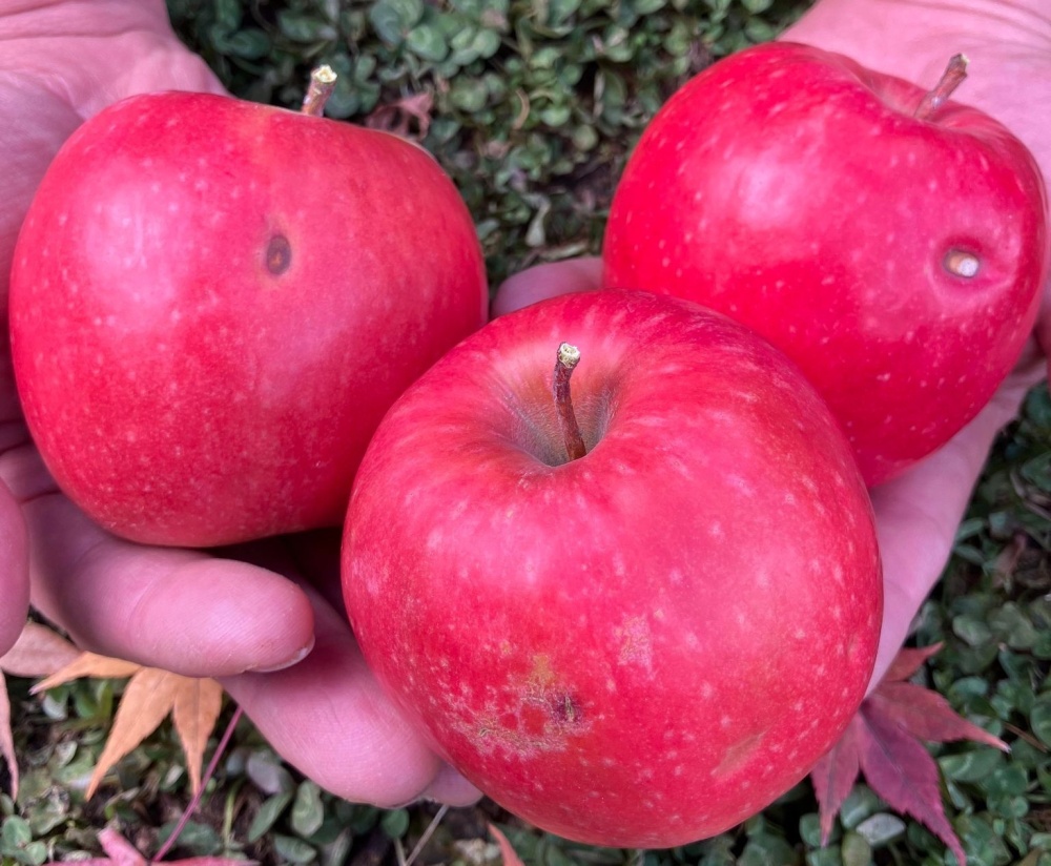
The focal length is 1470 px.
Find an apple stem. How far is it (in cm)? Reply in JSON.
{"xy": [565, 403], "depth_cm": 20.4}
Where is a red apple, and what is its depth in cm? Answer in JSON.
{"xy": [616, 569], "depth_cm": 19.2}
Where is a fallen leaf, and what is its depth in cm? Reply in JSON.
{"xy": [148, 709], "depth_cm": 29.1}
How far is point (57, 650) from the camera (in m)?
0.30
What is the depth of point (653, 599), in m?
0.19
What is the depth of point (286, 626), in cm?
22.8
